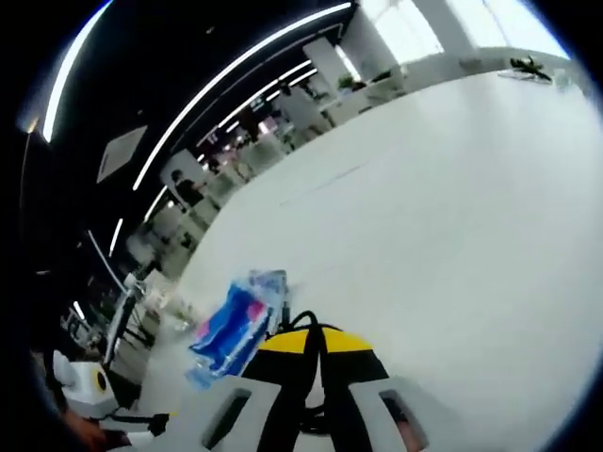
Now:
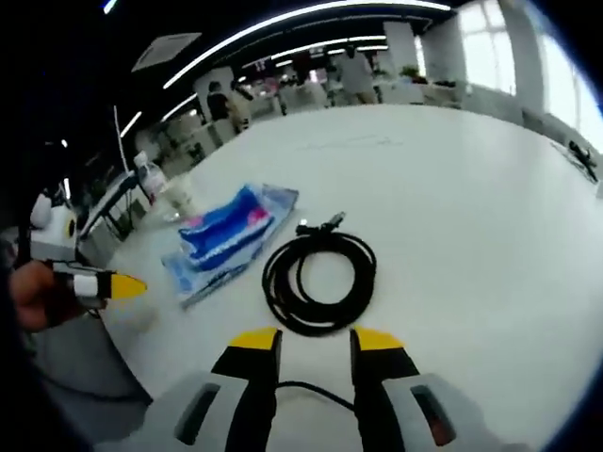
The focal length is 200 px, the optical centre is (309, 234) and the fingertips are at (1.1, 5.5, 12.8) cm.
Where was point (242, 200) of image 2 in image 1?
[235, 301]
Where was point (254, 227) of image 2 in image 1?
[258, 322]
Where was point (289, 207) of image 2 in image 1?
[283, 289]
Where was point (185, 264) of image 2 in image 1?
[208, 377]
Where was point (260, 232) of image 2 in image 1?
[265, 325]
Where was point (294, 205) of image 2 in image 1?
[286, 285]
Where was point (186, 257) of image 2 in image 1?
[206, 371]
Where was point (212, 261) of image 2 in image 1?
[232, 368]
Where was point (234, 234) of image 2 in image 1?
[242, 336]
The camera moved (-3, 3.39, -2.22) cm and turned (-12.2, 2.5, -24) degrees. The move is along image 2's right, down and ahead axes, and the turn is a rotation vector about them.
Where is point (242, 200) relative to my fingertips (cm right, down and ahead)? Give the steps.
Same point in image 1: (235, 301)
Lens distortion: too large to triangulate
Estimated depth ≈ 27.4 cm
Right of the camera ≈ -9.7 cm
Down from the camera ≈ -4.9 cm
From the fingertips = (right, down, depth) - fingertips = (-9.7, -4.9, 27.4) - (1.1, 5.5, 12.8) = (-10.8, -10.4, 14.6) cm
Would closing now pinch that exact spot? no
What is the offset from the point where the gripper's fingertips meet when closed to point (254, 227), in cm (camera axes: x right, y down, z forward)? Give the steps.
Same point in image 1: (258, 322)
Lens distortion: too large to triangulate
Estimated depth ≈ 25.8 cm
Right of the camera ≈ -7.3 cm
Down from the camera ≈ -0.9 cm
From the fingertips = (right, down, depth) - fingertips = (-7.3, -0.9, 25.8) - (1.1, 5.5, 12.8) = (-8.4, -6.4, 13.0) cm
Would closing now pinch that exact spot? no
